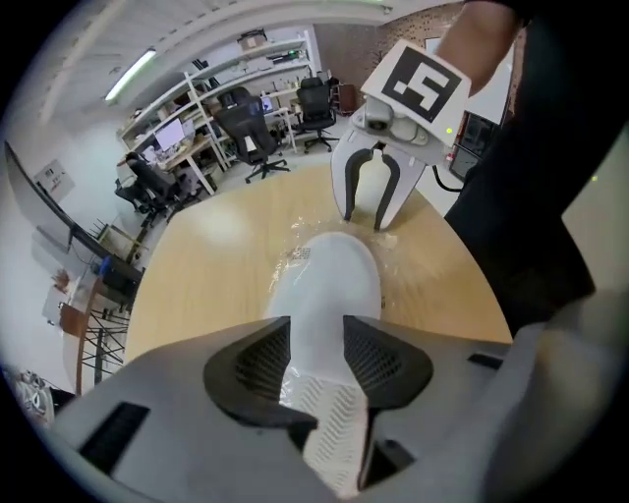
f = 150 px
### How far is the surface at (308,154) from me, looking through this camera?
Around 2142 mm

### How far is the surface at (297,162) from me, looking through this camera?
Around 2020 mm

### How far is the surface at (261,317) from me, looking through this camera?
Around 151 mm

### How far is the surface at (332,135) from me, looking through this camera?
Around 2621 mm

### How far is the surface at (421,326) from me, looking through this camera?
Around 118 mm

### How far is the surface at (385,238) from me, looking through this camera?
Around 185 mm

